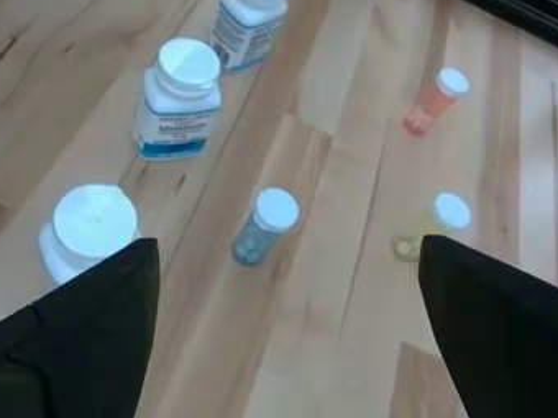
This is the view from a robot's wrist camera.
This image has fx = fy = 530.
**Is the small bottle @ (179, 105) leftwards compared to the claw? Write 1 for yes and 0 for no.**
1

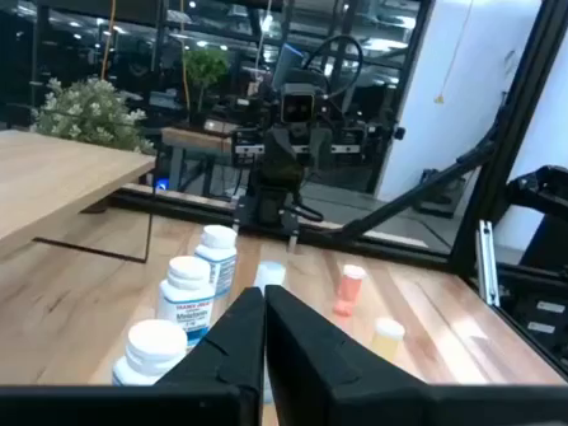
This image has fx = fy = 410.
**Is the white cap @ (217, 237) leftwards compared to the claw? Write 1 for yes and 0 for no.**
1

